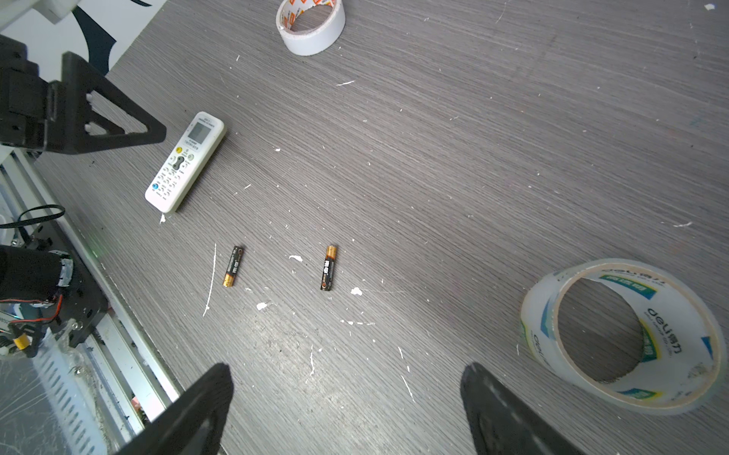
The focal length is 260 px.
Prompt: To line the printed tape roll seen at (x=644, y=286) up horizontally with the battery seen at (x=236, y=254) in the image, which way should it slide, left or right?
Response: left

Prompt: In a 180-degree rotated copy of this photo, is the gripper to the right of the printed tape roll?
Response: yes

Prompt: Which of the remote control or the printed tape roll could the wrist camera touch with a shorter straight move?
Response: the printed tape roll

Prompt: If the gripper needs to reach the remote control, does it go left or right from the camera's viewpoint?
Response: left

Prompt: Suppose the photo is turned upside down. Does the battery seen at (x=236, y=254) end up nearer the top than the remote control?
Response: yes

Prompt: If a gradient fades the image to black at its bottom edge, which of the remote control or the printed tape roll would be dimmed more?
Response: the printed tape roll

